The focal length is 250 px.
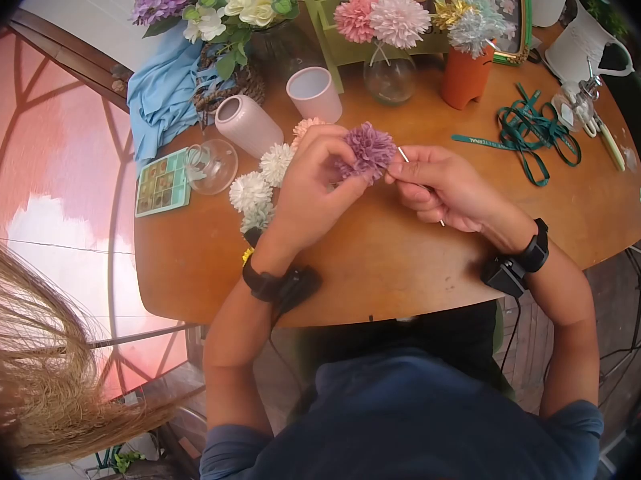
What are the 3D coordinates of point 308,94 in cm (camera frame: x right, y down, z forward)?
(-1.5, -19.6, 29.1)

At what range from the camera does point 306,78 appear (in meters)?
0.29

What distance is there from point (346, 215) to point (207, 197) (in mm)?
257

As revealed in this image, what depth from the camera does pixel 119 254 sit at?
2.740 feet

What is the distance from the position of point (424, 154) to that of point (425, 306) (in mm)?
193

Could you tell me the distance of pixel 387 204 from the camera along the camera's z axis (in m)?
0.33

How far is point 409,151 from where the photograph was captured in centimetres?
23.3

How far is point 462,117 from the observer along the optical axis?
303 millimetres

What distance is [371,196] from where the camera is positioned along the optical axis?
1.082ft

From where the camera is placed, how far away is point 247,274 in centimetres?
27.2

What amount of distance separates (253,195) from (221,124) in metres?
0.11

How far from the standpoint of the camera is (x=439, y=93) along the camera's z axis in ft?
1.03

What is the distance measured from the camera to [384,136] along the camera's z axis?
220 mm

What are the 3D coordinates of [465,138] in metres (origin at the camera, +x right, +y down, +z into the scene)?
(0.218, -0.152, 0.302)

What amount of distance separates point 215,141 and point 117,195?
2.679ft

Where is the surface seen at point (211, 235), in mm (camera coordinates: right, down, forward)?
(-190, -8, 403)
